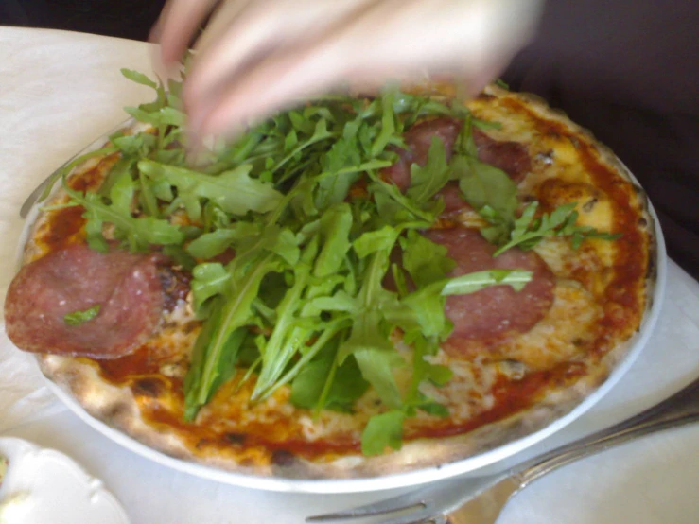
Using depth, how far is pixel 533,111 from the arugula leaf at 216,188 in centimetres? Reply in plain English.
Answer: A string stretched from pixel 533,111 to the arugula leaf at 216,188 would measure 21.0 cm.
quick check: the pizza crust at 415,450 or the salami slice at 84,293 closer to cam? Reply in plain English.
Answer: The pizza crust at 415,450 and the salami slice at 84,293 differ in depth, and the closer of them is the pizza crust.
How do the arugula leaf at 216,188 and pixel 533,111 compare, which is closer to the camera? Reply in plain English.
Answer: Looking at the arugula leaf at 216,188 and pixel 533,111, the camera sits closer to the arugula leaf at 216,188.
